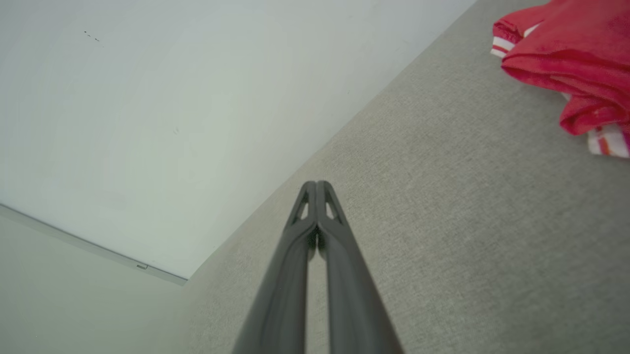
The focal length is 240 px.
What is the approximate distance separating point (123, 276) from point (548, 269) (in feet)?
4.035

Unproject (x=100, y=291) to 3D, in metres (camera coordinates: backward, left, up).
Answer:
(-0.834, 0.775, -0.435)

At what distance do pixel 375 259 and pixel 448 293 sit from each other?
0.210ft

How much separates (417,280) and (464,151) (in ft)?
0.371

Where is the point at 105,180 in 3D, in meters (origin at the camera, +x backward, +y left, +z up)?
(-0.741, 0.658, -0.026)

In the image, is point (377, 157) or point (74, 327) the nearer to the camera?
point (377, 157)

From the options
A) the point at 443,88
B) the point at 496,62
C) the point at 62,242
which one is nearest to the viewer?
the point at 496,62

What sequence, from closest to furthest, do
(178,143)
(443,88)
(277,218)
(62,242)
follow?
1. (443,88)
2. (277,218)
3. (178,143)
4. (62,242)

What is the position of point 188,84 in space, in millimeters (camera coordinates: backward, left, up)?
(-582, 305, 215)

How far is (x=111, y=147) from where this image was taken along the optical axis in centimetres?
67.5

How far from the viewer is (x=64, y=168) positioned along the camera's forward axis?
2.339 feet

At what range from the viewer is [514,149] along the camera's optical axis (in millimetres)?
171

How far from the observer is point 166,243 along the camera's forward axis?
0.911m

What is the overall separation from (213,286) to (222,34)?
1.731ft

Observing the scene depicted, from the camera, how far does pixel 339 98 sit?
60.2 cm

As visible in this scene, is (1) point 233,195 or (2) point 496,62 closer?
(2) point 496,62

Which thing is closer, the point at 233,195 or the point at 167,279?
the point at 233,195

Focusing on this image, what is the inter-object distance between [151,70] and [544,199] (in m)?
0.720

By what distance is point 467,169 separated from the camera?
189 mm

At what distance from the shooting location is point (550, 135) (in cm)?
15.7

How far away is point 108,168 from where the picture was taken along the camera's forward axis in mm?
716

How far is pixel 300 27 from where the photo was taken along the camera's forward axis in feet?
1.699

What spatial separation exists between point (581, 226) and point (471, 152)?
88mm
